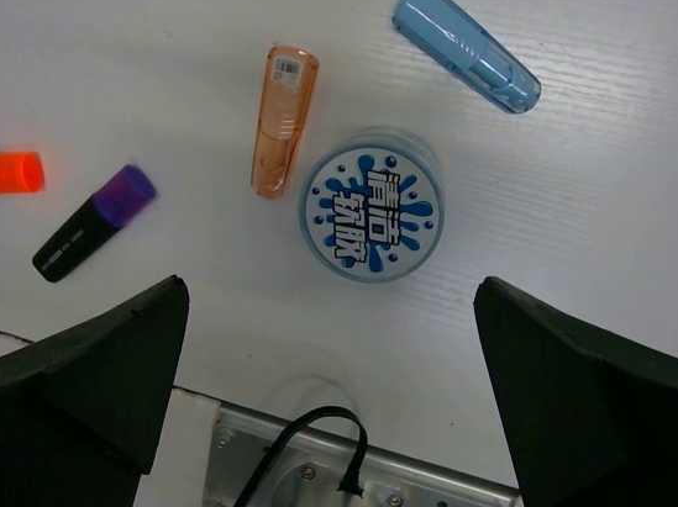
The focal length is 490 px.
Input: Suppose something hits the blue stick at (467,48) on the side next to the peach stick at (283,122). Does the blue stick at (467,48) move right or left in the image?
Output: right
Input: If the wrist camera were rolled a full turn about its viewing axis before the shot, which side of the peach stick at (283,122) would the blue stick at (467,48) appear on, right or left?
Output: right
